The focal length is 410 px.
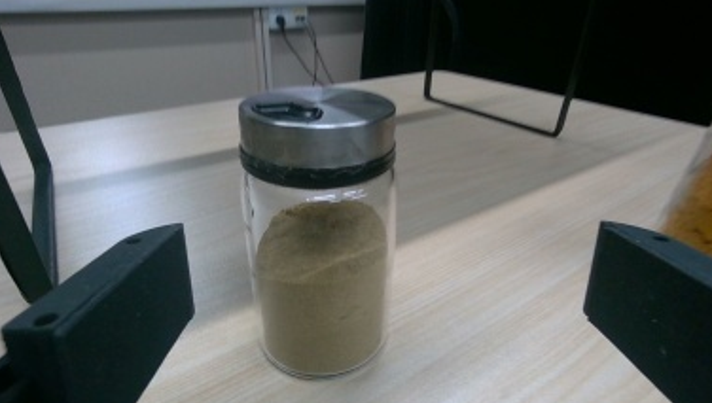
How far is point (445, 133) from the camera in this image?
538 millimetres

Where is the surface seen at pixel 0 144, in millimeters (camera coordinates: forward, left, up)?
(476, 416, 67)

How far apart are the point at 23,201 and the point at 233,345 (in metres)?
0.275

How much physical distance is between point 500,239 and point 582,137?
310 mm

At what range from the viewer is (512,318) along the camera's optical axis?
23.9cm

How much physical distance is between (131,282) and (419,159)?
0.406 m

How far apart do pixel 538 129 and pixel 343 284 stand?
1.533 ft

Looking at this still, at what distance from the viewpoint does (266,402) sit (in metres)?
0.188

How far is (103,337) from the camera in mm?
62

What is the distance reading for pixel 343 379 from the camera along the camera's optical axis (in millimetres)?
200

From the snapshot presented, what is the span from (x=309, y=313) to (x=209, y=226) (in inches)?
6.80

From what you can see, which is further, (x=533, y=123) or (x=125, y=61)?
(x=125, y=61)

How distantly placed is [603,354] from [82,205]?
39.7cm

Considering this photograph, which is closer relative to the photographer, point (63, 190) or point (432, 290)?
point (432, 290)

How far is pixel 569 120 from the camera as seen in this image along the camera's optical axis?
60.7 cm

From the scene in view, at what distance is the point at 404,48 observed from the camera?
1599mm

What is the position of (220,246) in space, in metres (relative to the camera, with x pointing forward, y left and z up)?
(0.298, 0.098, -0.033)

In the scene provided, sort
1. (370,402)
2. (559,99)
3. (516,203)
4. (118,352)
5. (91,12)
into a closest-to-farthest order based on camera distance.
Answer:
(118,352), (370,402), (516,203), (559,99), (91,12)

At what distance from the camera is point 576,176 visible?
0.423 m

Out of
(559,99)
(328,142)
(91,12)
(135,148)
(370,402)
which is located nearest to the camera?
(328,142)

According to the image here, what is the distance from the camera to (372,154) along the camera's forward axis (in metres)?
0.161

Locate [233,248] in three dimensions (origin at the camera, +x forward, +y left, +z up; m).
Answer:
(0.297, 0.088, -0.034)

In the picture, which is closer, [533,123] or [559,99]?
[533,123]
